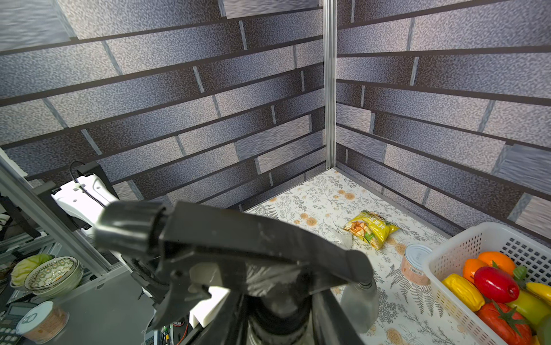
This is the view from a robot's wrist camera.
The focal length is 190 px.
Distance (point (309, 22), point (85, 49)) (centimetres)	66.3
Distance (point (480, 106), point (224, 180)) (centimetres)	78.6
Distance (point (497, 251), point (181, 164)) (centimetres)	92.3
